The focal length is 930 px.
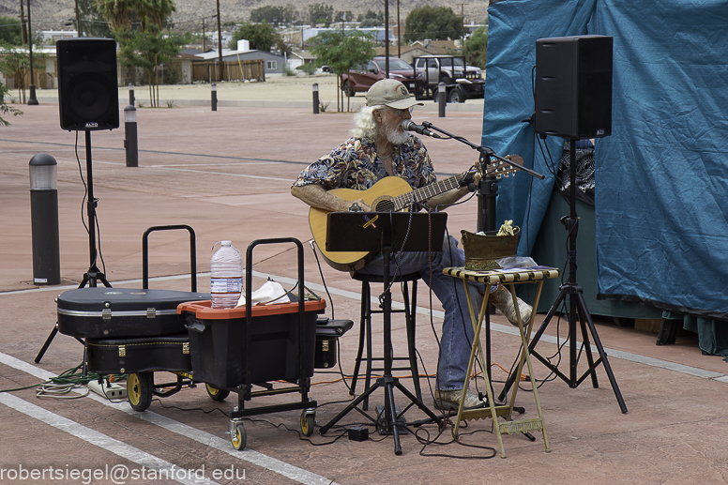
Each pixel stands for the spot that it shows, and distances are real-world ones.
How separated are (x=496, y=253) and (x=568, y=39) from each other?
1649 mm

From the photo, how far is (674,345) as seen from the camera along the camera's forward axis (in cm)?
662

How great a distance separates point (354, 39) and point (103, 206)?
2609 cm

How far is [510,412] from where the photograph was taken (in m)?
4.87

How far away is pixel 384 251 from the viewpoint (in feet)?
15.4

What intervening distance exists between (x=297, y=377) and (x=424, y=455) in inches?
30.6

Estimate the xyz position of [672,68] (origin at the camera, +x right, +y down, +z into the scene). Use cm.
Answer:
(212, -120, 642)

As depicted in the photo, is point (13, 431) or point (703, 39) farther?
point (703, 39)

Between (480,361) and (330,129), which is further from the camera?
(330,129)

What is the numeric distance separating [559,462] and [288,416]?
1.56m

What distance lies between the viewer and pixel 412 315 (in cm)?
533

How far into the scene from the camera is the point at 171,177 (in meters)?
17.1

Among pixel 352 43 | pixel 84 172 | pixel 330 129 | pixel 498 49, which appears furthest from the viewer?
pixel 352 43

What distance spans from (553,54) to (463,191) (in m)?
1.12

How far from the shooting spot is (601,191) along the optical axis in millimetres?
6895

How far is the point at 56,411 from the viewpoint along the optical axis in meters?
5.16

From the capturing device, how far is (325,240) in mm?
5227

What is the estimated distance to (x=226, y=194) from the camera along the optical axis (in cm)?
1480

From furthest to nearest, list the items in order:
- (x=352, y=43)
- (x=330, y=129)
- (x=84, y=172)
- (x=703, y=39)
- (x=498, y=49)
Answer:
(x=352, y=43)
(x=330, y=129)
(x=84, y=172)
(x=498, y=49)
(x=703, y=39)

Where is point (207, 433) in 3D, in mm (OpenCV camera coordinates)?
(-803, 984, 4785)

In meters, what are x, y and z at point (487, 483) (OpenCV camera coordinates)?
(0.54, 1.06, 4.09)

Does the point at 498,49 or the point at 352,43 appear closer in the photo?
the point at 498,49

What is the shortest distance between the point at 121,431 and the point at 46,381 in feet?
3.72
